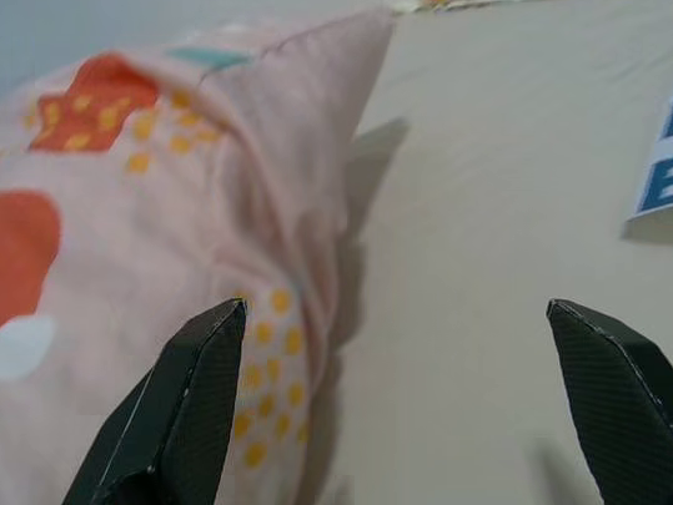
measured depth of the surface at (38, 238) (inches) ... 6.9
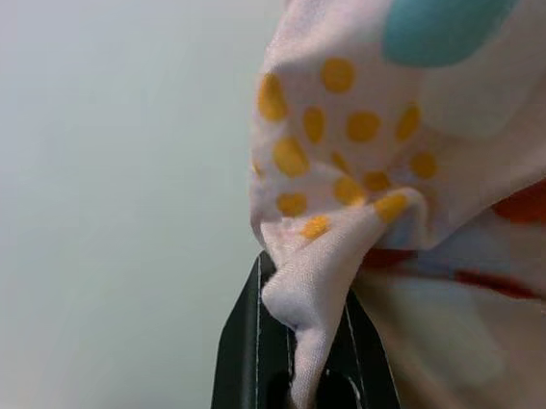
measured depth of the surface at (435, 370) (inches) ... 3.3
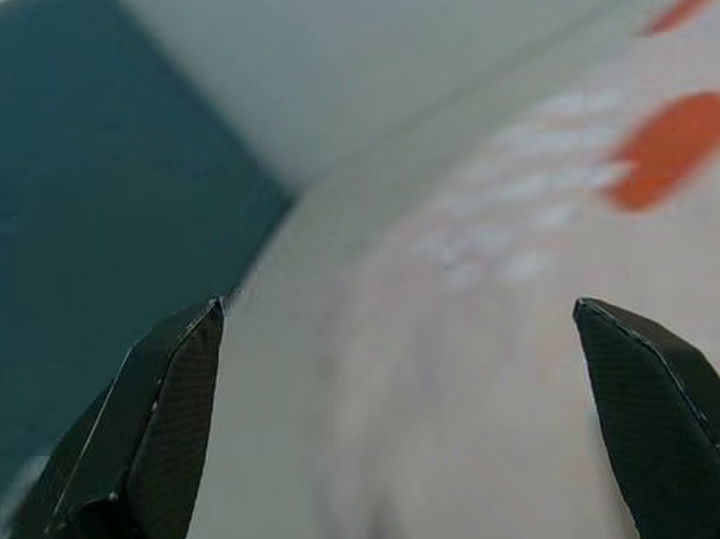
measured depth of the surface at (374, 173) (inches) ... 32.5
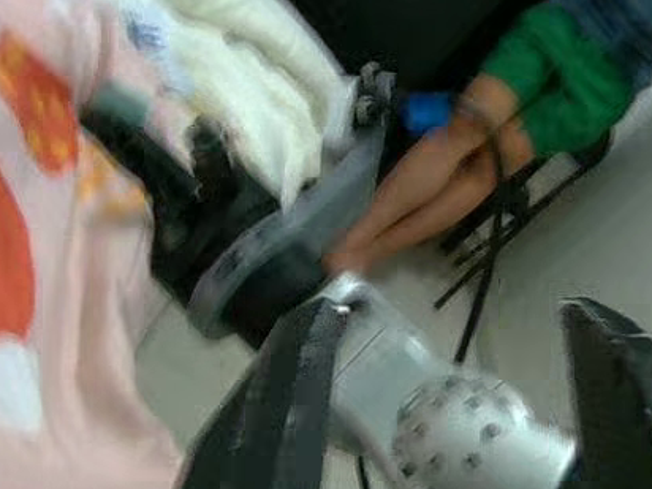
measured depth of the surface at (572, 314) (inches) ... 4.1
